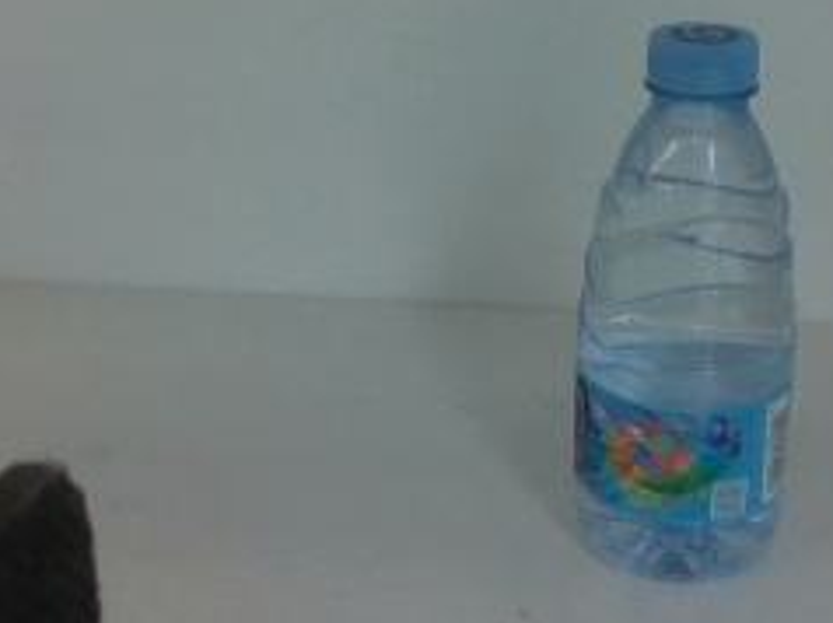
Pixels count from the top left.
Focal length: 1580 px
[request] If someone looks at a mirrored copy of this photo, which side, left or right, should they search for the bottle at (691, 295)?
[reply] left
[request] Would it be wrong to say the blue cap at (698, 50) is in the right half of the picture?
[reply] no
